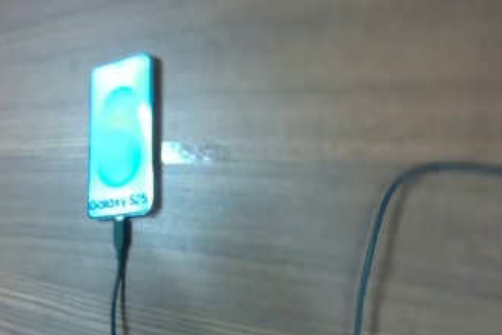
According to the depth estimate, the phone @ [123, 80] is 45.0 centimeters from the camera.
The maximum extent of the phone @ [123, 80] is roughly 14.3 centimeters.
